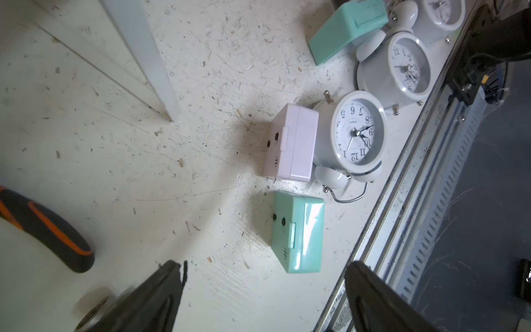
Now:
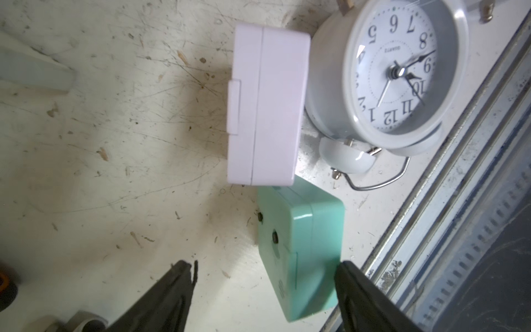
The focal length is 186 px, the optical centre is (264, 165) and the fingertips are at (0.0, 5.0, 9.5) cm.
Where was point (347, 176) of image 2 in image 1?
[332, 191]
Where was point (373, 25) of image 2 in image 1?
[343, 109]
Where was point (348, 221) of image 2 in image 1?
[332, 229]
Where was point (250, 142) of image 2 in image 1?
[290, 156]
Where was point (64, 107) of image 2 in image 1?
[165, 131]
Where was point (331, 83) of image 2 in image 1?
[324, 135]
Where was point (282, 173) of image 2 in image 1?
[304, 173]
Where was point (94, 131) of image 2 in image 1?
[179, 147]
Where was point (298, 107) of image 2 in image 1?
[312, 144]
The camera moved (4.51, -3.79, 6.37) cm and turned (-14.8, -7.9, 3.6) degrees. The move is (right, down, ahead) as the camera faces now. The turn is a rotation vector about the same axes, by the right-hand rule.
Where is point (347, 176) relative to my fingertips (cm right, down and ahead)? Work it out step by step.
Match in image 1: (332, 191)
Lens distortion: small
Without the rotation = (332, 191) rotated by (14.8, 7.9, -3.6) degrees = (363, 137)
Shift in y = 137 - 176 = -39 px
Pixels from centre = 137 - 165 = -28 px
Depth = (focal length · move down - pixels from centre · move ahead) / shift = (186 · (-3.79) - (-28) · 6.37) / (-39) = (-704.94 - (-178.36)) / (-39) = -526.58 / (-39) = 13.5 cm
Right of the camera = (x - centre x) · depth / focal length = (347 - 264) · 13.5 / 186 = 6.0 cm
Down from the camera = (y - centre y) · depth / focal length = (176 - 165) · 13.5 / 186 = 0.8 cm
Offset = (right, down, depth) - fingertips = (6.0, 0.8, 13.5) - (0.0, 5.0, 9.5) = (6.0, -4.2, 4.0) cm
Between the fingers? no
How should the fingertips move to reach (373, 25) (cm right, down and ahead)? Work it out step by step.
Match in image 1: (343, 109)
Lens distortion: small, but non-square pixels can throw off triangulation
Depth ≈ 9.5 cm
Right of the camera ≈ 5.6 cm
Down from the camera ≈ -6.8 cm
Offset = (right, down, depth) - fingertips = (5.6, -6.8, 9.5) - (0.0, 5.0, 9.5) = (5.6, -11.8, 0.0) cm
Between the fingers? no
